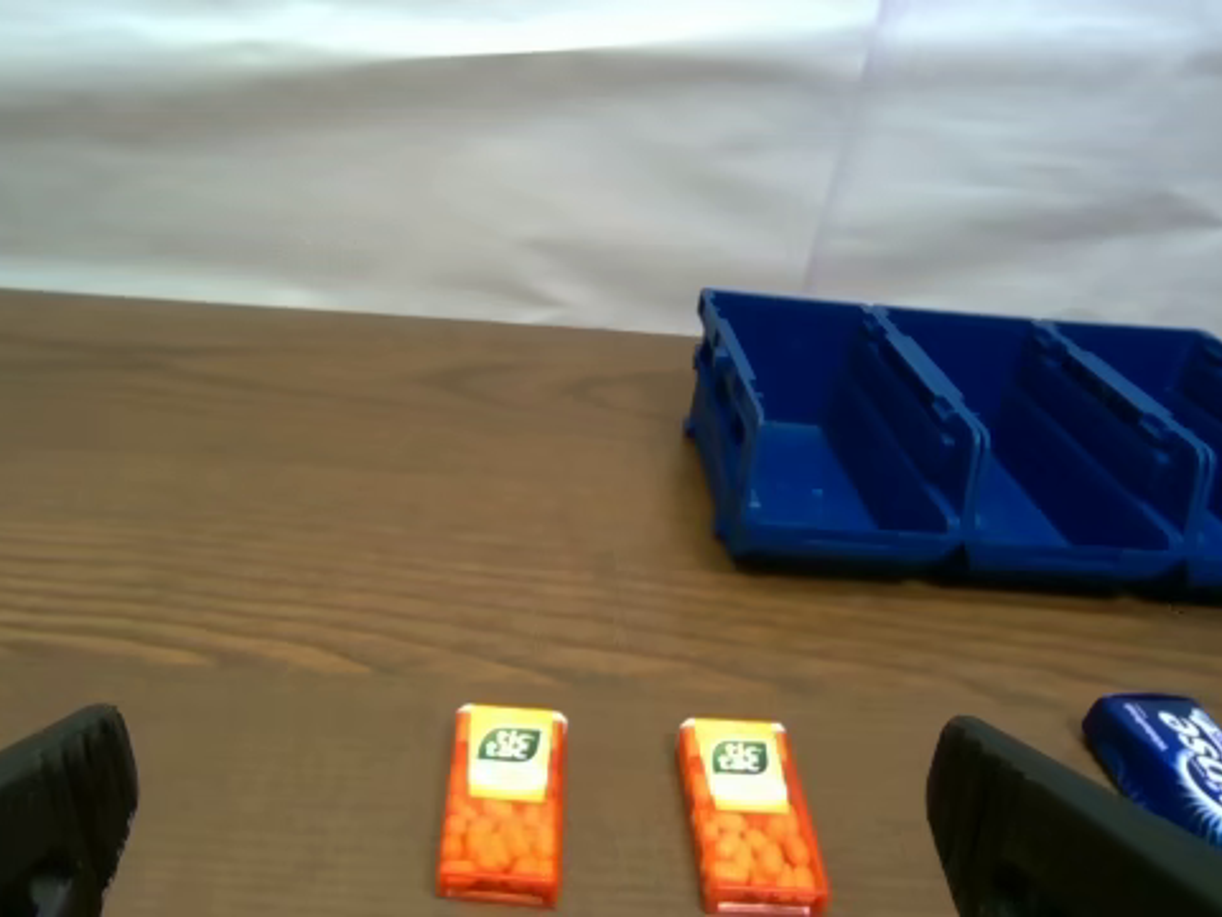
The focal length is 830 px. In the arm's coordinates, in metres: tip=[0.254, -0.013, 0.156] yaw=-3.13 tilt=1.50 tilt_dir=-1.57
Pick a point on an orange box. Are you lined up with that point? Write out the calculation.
Orange box: pixel (507, 785)
Spot straight below the gripper: below the picture
Error right in the picture ≈ 0.003 m
Error up in the picture ≈ 0.111 m
Picture right, in the arm's axes = (cos(yaw), sin(yaw)) = (cos(-3.13), sin(-3.13)) = (-1.000, -0.012)
Picture up, in the arm's axes = (-sin(yaw), cos(yaw)) = (0.012, -1.000)
Move = error right * picture right + error up * picture up = 0.003 * (-1.000, -0.012) + 0.111 * (0.012, -1.000) = (-0.002, -0.111) m
Goal = tip + move = (0.254, -0.013) + (-0.002, -0.111) = (0.252, -0.124) m
Length of the move = sqrt((-0.002)^2 + (-0.111)^2) = 0.111 m
Lined up (within 0.02 m)? 0.111 >= 0.02, so no
